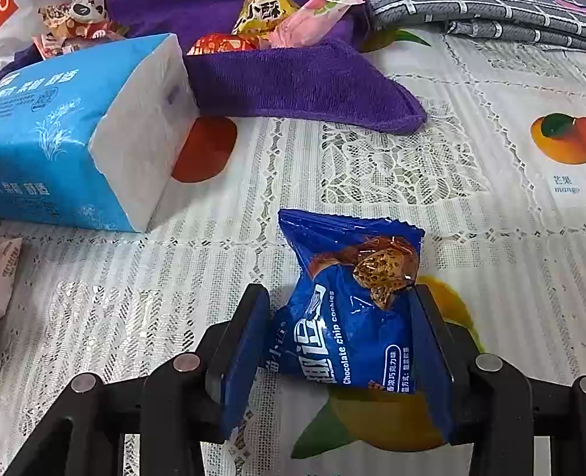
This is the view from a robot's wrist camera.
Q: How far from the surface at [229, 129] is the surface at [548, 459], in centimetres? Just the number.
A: 21.0
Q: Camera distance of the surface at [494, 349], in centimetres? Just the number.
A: 10.7
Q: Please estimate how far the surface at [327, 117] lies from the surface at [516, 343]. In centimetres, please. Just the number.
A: 14.1
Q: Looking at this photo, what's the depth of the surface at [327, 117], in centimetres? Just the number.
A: 18.1
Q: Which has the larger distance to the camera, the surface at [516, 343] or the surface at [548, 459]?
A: surface at [516, 343]
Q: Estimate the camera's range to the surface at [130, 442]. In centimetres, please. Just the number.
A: 10.2
